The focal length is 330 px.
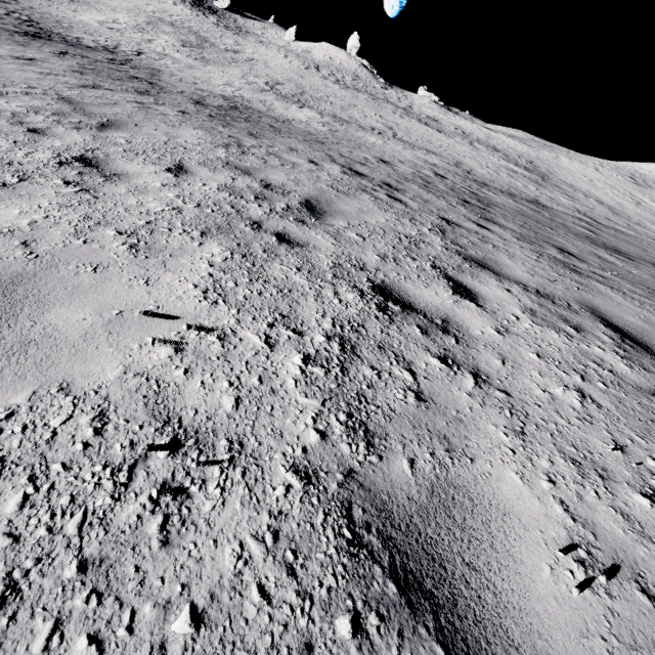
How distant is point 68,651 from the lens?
0.91m

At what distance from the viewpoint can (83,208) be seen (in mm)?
3049

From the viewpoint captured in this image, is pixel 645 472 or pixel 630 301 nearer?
pixel 645 472

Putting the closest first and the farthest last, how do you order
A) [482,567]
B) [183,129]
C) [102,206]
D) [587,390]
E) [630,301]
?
[482,567] < [587,390] < [102,206] < [630,301] < [183,129]

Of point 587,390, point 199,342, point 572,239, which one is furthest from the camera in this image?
point 572,239

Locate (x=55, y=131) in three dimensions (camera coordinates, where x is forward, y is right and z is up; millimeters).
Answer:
(4758, -3947, 2847)

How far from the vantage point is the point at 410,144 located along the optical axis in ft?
72.6

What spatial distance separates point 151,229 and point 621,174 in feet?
183

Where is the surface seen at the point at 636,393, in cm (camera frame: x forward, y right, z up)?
(271, 256, -55)

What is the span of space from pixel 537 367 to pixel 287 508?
7.71 ft

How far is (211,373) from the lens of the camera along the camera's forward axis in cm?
181

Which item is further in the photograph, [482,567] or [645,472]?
[645,472]

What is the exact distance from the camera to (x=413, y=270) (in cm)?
374

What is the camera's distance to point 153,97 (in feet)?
31.7

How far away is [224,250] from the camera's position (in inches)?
119

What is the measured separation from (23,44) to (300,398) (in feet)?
57.1

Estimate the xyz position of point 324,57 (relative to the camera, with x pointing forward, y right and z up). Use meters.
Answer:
(49.53, -0.39, 40.79)

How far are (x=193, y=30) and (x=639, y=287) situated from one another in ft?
181

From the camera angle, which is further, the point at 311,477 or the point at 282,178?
the point at 282,178

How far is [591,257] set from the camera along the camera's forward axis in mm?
7453

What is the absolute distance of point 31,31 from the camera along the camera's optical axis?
15133 mm

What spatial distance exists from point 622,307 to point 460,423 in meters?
4.18

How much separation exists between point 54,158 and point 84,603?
4813mm
